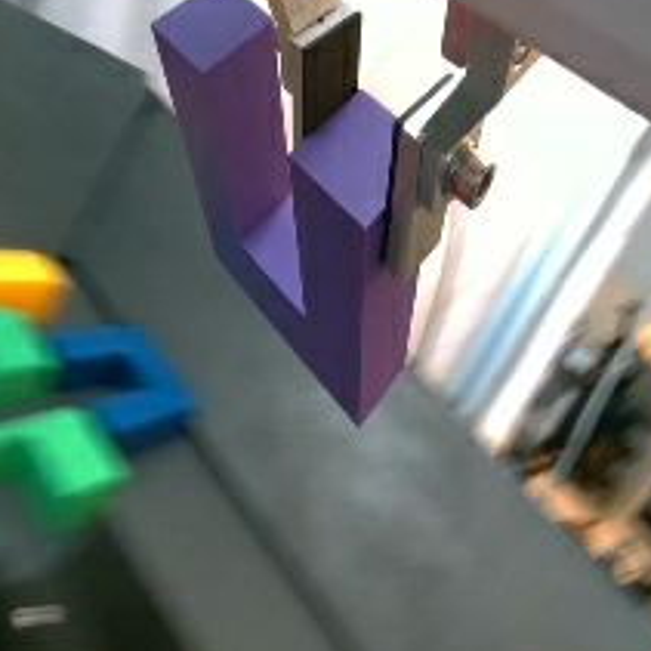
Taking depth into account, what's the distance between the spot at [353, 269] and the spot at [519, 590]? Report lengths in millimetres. 395 mm
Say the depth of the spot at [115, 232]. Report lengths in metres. 0.58 m
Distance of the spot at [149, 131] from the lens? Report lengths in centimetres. 64 cm
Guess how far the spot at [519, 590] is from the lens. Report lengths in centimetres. 44 cm
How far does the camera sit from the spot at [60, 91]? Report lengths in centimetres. 55 cm
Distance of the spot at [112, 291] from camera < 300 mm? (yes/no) no
